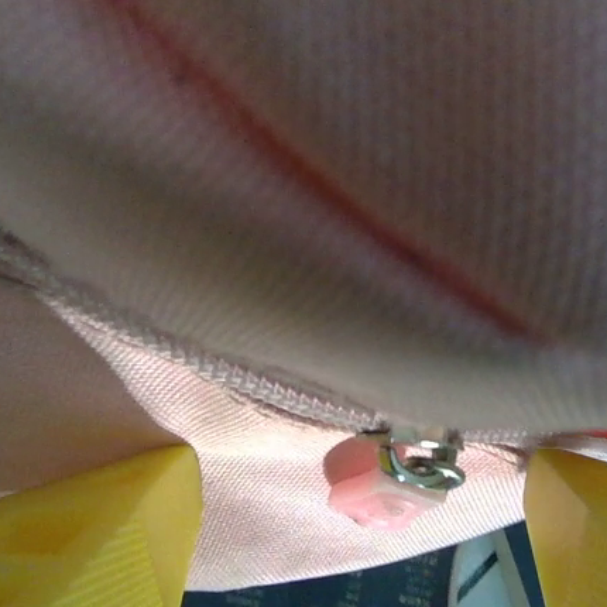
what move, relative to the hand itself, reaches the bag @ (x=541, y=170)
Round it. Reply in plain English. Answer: Approximately 2 centimetres to the right, 6 centimetres up and 1 centimetre back.
